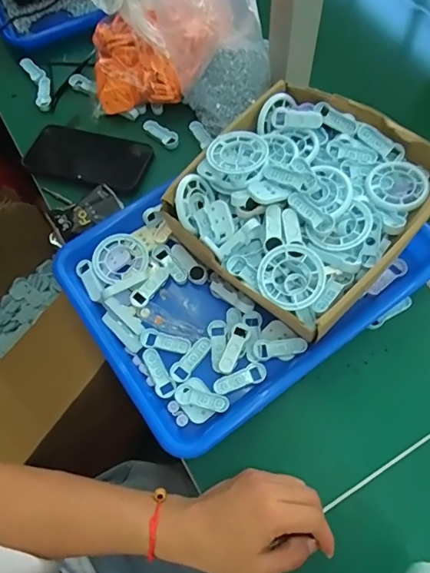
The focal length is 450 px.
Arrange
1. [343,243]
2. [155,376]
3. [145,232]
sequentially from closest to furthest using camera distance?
[343,243] < [155,376] < [145,232]

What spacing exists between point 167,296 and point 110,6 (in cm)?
32.2

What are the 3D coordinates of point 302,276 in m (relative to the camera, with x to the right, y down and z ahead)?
(0.076, -0.008, 0.391)

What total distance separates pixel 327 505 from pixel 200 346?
177mm

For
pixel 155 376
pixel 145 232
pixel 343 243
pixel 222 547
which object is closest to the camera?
pixel 222 547

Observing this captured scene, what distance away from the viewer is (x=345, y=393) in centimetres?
42.0

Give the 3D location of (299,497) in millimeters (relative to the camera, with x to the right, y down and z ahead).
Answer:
(65, 163, 345)

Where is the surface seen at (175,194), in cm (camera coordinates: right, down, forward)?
(-3.6, -8.3, 40.5)

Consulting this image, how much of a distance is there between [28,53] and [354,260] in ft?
1.658

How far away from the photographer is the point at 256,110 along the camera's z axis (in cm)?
44.1

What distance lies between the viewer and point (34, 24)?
623 mm

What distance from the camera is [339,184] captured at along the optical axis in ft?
1.344

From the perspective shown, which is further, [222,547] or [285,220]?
[285,220]

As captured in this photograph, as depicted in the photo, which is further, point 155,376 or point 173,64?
point 173,64

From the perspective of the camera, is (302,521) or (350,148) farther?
(350,148)

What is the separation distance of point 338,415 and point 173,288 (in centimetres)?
20.5

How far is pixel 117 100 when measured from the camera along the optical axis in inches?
20.89

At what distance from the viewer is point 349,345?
1.432 feet

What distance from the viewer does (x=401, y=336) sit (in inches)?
16.97

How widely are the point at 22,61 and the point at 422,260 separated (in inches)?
21.57

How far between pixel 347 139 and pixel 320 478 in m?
0.318

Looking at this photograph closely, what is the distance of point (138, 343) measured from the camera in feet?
1.442

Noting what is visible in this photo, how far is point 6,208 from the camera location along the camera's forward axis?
0.786m
